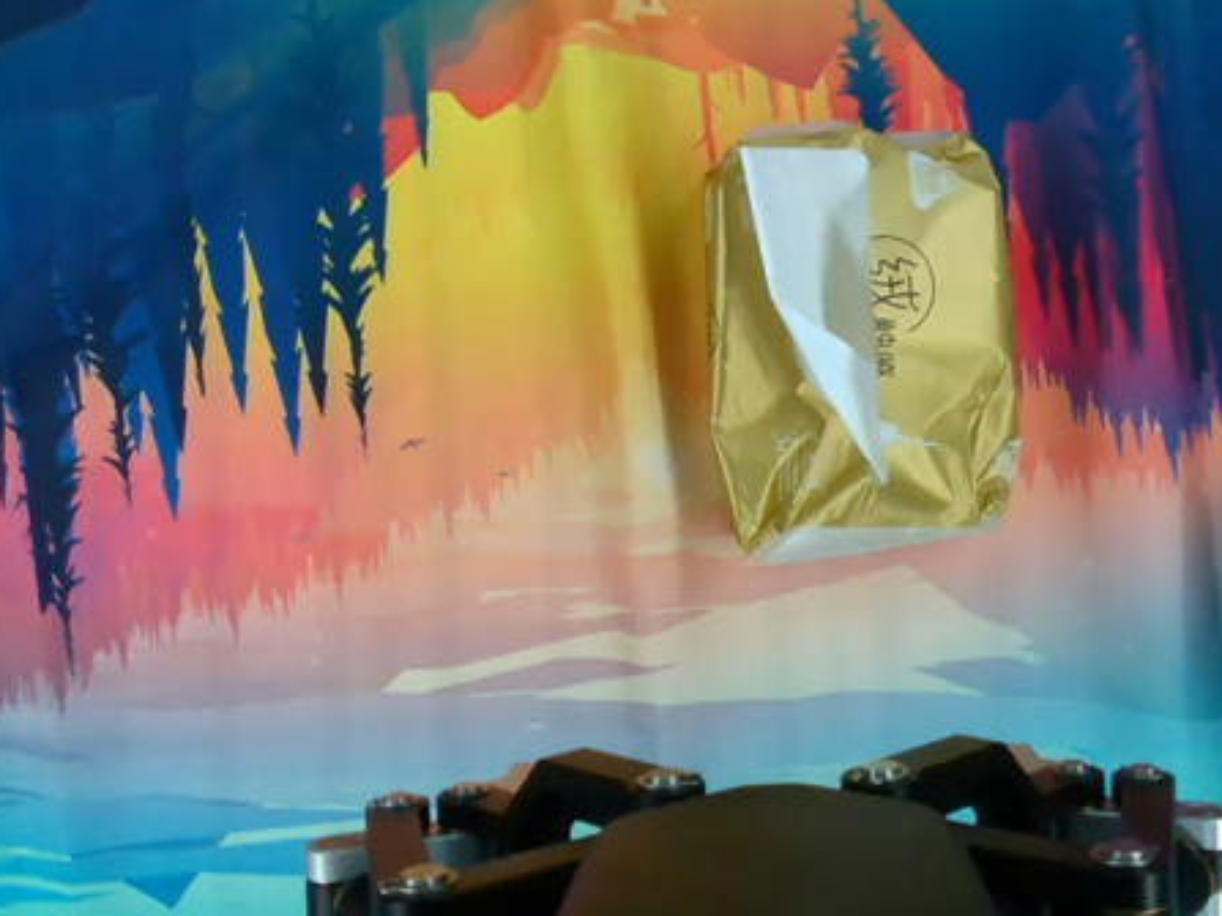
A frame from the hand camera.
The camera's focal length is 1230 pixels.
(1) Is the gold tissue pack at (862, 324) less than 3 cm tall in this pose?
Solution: No.
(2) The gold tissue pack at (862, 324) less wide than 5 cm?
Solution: No.
